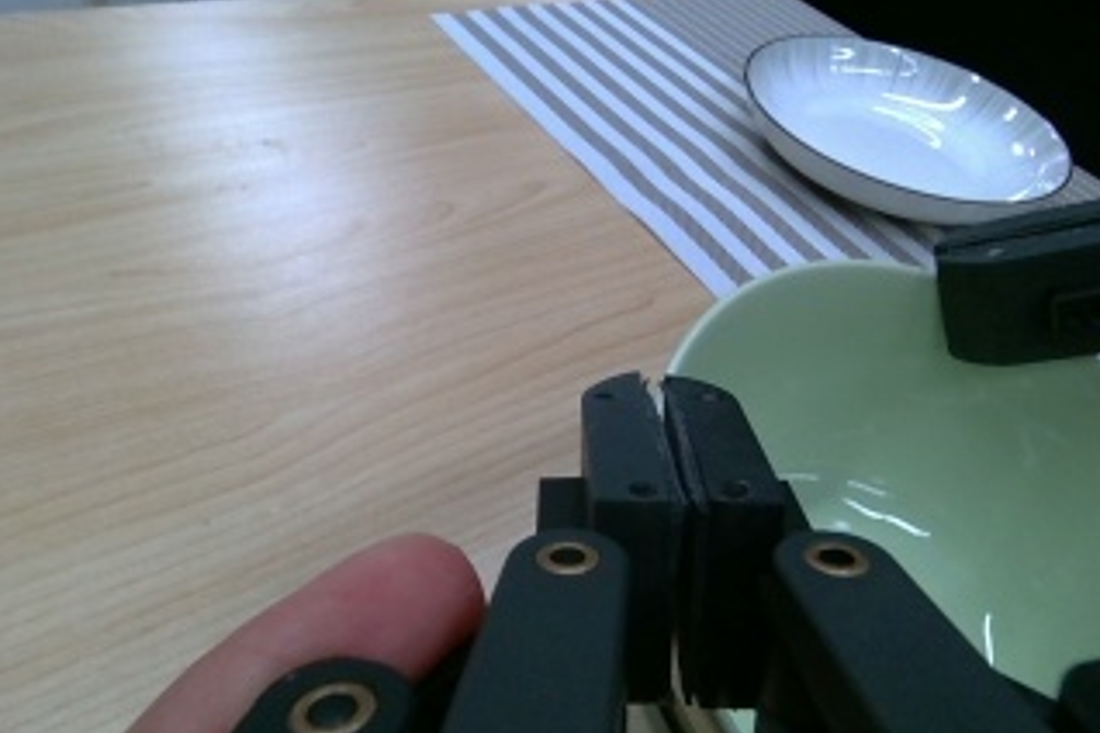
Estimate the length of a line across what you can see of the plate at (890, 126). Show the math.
Actual size ≈ 17.3 cm
Opposite edges: (744, 79), (1063, 185)
Size in pixels = √((1063 − 744)² + (185 − 79)²) = 336 px
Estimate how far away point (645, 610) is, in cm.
8.2
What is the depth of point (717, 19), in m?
0.54
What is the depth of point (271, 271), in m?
0.30
